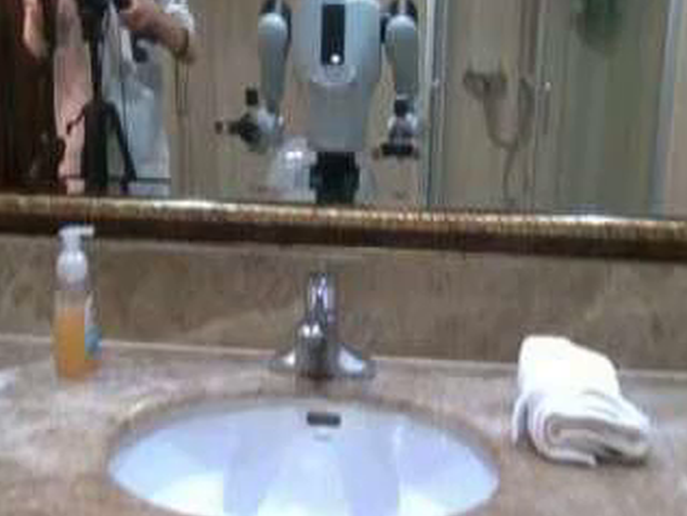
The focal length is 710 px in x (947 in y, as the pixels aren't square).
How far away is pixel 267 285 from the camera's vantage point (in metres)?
1.074

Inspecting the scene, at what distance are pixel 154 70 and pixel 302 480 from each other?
150.8 cm

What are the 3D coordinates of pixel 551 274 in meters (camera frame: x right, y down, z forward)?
(0.307, 0.019, 1.050)

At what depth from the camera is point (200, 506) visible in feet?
2.310

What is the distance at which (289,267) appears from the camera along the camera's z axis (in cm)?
106.9

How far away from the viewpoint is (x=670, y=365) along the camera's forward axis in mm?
1060

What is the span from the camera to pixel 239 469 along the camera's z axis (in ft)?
2.574

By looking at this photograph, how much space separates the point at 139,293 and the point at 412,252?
42.4cm

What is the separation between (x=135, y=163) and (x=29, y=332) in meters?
1.048

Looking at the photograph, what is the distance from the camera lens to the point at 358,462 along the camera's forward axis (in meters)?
0.811

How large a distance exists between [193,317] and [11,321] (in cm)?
29.7

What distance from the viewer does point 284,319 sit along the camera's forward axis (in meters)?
1.079

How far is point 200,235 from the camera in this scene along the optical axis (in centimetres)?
106.8

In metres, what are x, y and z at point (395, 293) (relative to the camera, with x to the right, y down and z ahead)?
(0.076, 0.041, 1.066)

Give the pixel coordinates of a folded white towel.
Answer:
[577,402]
